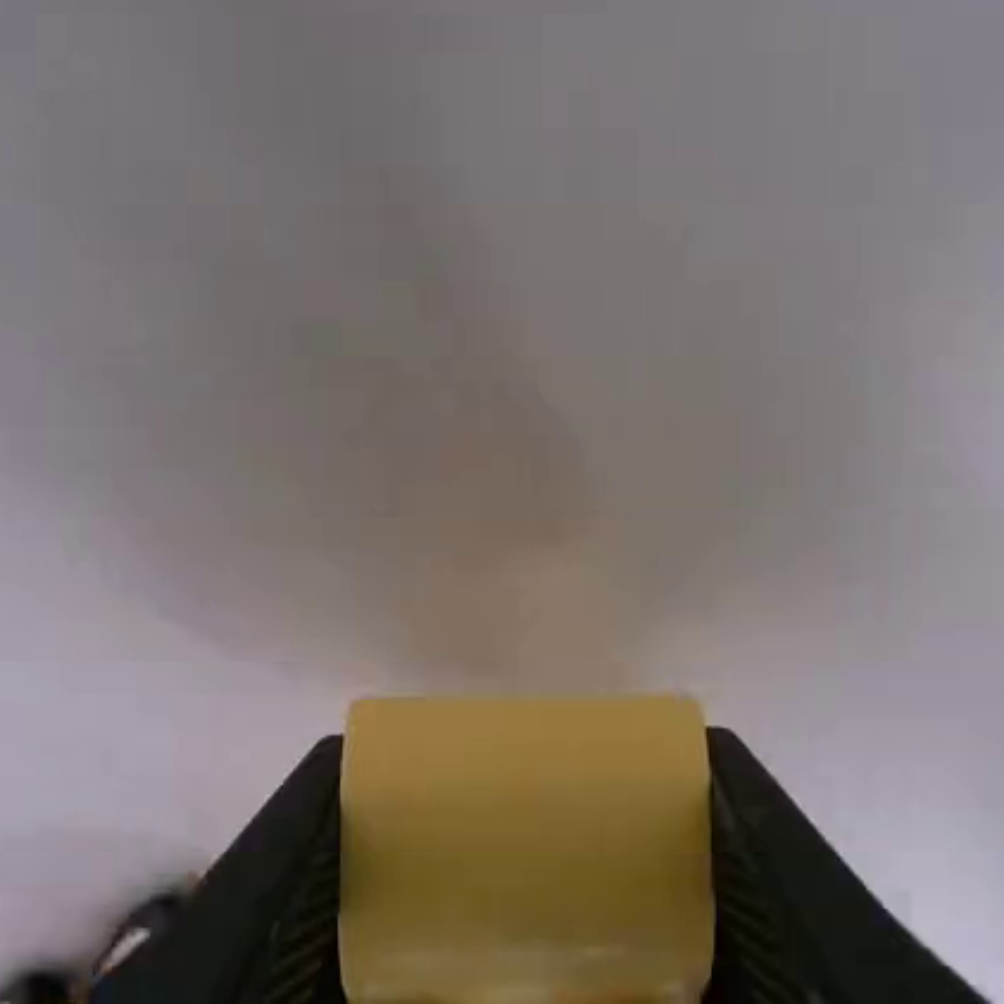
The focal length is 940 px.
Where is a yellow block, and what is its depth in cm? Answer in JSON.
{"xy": [474, 883], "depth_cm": 6.3}
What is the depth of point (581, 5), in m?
0.071
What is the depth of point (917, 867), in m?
0.154
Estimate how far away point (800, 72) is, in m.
0.074
